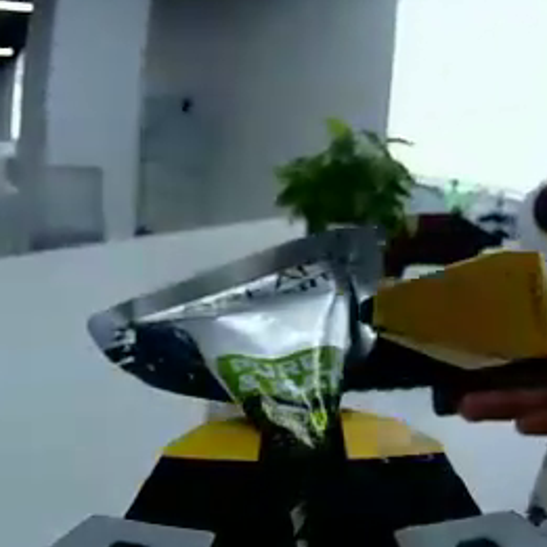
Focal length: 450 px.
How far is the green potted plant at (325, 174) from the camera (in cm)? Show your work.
True size: about 33.7 cm
Opposite edges: (277, 171), (413, 182)
Size in the image = sqrt((413 - 277)^2 + (182 - 171)^2) = 136 px
Depth = focal length * true size / size in the image = 450 * 33.7 / 136 = 111.5 cm
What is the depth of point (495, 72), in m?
2.02
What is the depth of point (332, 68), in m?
2.54
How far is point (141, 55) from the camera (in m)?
2.70
